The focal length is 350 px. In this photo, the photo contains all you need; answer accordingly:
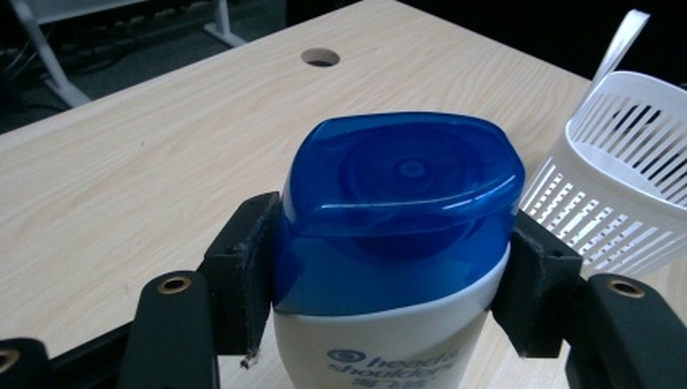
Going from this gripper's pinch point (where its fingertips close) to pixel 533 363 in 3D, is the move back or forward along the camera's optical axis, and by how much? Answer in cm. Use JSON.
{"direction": "forward", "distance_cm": 11.0}

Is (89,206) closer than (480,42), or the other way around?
(89,206)

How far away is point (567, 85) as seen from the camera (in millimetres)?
469

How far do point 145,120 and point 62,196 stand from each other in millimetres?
100

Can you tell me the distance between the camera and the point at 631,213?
20.5 centimetres

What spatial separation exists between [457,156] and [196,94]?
1.159ft

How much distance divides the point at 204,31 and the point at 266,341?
187.9 centimetres

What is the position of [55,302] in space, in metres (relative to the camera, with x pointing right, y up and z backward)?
(-0.177, -0.066, -0.214)

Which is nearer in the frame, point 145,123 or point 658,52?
point 145,123

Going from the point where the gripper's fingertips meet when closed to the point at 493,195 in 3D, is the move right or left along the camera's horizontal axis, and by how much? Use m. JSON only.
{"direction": "right", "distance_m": 0.019}

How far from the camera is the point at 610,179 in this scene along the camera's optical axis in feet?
0.649

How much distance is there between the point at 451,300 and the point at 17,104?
1.717 m

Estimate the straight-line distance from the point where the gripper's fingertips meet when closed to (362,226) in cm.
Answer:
4.9

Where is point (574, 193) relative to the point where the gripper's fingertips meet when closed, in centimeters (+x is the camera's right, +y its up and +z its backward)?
(13.5, 0.8, -10.5)

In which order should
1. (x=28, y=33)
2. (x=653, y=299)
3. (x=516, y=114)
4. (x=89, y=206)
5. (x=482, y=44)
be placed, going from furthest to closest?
(x=28, y=33) → (x=482, y=44) → (x=516, y=114) → (x=89, y=206) → (x=653, y=299)

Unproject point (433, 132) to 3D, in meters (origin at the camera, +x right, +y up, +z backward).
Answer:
(0.020, 0.014, -0.079)

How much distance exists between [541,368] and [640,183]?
194 millimetres

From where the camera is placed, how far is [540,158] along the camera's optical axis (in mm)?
364

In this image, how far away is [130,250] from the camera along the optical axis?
0.242 metres

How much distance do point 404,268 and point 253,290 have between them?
0.031 metres

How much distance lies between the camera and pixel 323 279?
71 mm

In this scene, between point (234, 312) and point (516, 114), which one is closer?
point (234, 312)

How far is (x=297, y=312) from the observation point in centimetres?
7.7

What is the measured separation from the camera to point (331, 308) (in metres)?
0.073

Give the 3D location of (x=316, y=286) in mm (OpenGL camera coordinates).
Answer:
(-5, -19, -72)

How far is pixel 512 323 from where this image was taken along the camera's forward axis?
0.264 feet

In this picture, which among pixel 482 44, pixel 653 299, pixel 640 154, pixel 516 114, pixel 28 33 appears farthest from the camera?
pixel 28 33
